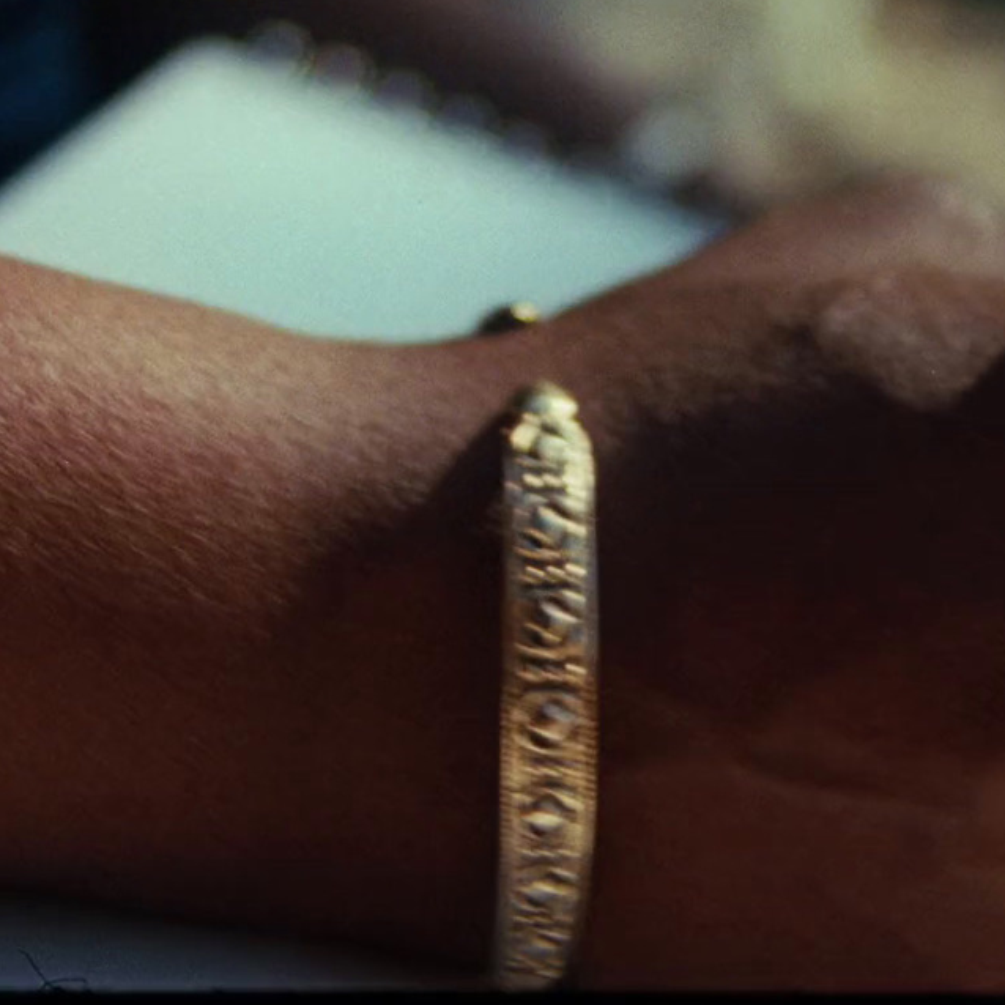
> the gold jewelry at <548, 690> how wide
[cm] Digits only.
0.7
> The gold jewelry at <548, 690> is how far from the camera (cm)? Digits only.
25.4
